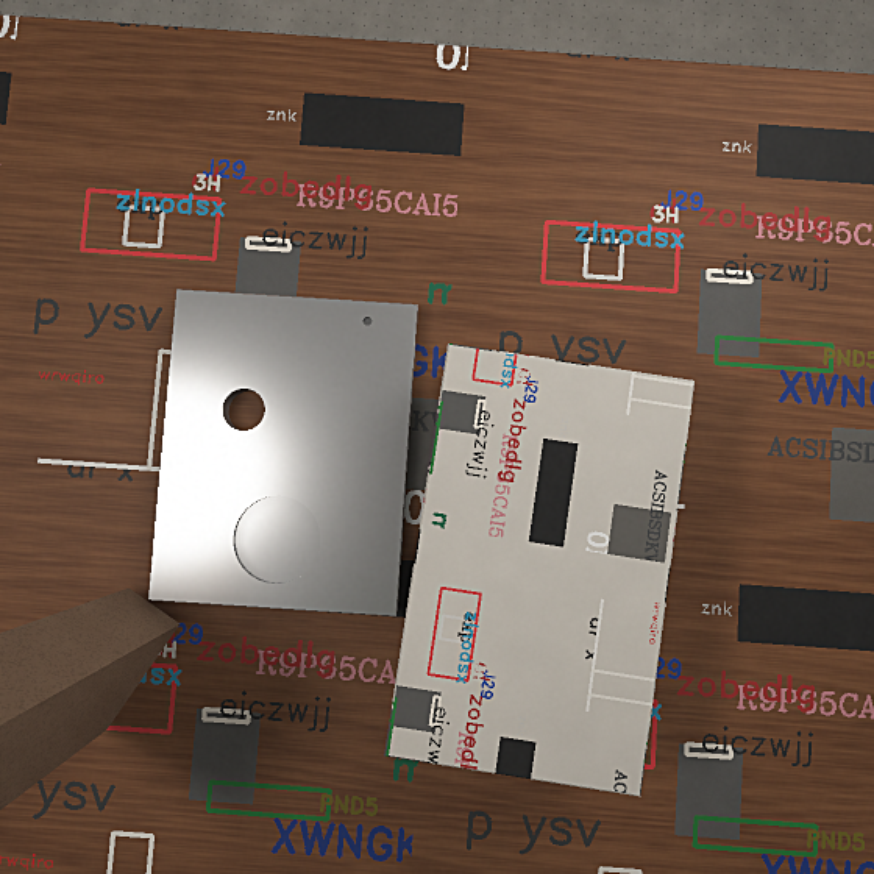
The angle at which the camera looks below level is 86 degrees.
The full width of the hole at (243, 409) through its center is 2.3 centimetres.
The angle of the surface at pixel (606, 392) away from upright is 90 degrees.
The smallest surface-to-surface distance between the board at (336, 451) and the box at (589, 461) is 0.6 centimetres.
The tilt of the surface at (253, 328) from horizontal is 0 degrees.
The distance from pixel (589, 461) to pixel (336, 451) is 13.7 centimetres.
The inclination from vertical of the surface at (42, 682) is 0 degrees.
